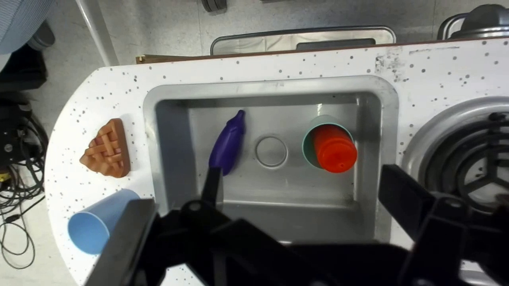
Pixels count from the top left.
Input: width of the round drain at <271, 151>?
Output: approximately 4.1 centimeters
